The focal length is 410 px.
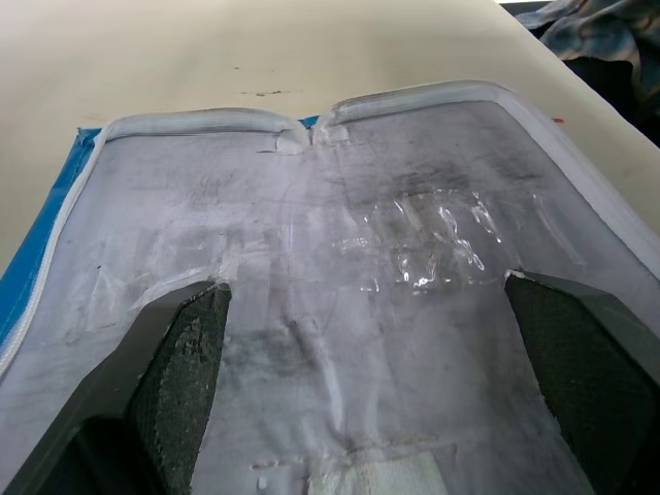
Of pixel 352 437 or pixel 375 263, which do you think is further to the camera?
pixel 375 263

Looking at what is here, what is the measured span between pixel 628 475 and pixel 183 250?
10.8 cm

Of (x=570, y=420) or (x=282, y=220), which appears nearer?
(x=570, y=420)

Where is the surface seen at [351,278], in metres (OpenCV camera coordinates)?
(0.005, 0.008, 0.109)

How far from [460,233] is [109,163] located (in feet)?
0.401

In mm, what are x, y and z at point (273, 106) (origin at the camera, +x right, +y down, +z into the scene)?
(-26, -63, 180)

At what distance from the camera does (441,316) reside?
10.0cm

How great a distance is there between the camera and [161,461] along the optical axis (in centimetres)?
6.1

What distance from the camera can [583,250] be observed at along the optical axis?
0.111 meters

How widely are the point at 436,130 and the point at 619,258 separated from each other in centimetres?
7.6

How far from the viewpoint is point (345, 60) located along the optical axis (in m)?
0.217

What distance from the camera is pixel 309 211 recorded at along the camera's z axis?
0.125 metres

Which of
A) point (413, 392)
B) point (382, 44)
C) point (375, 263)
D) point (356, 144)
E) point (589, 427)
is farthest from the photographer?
point (382, 44)

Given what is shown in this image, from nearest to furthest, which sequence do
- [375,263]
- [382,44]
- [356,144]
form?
[375,263], [356,144], [382,44]

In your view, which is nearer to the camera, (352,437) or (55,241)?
(352,437)

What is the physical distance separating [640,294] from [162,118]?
0.545 feet

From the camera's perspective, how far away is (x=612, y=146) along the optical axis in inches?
5.81

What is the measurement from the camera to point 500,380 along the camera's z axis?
0.290ft

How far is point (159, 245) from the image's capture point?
11.6 centimetres

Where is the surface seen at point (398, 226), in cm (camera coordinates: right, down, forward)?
(2.0, -0.7, 11.9)

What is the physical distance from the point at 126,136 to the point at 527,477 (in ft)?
0.543

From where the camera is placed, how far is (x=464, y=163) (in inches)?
5.46

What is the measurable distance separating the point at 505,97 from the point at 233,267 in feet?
0.416
